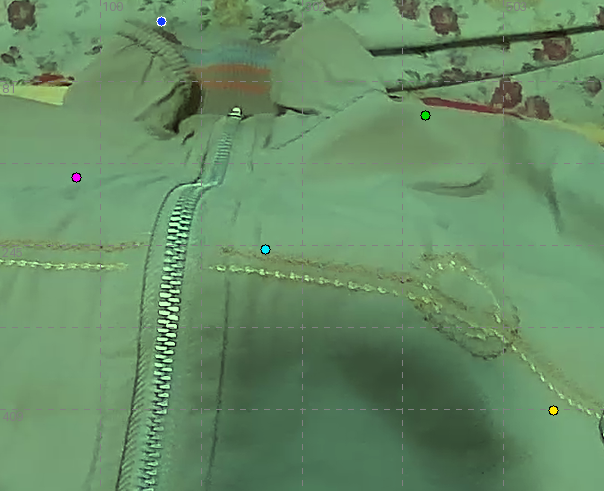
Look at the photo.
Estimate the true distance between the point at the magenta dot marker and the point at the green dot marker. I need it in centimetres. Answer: about 15.4 centimetres
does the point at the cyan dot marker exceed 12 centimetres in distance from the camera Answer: yep
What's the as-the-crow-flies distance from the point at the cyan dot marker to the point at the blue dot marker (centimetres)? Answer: about 21.6 centimetres
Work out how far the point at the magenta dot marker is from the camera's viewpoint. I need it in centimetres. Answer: about 20.2 centimetres
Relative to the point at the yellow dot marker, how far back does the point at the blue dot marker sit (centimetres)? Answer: about 16.4 centimetres
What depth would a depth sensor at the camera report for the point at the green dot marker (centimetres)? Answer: about 24.8 centimetres
